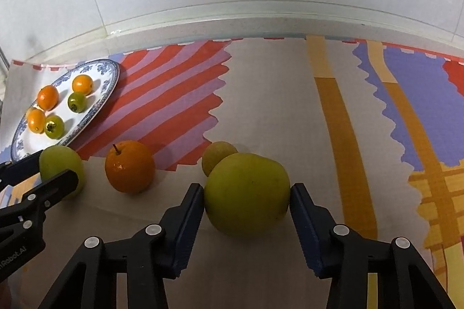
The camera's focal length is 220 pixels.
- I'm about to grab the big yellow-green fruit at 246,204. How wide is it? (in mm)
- 45 mm.
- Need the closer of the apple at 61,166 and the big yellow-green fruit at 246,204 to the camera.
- The big yellow-green fruit.
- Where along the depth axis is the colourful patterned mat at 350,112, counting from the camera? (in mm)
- 191 mm.
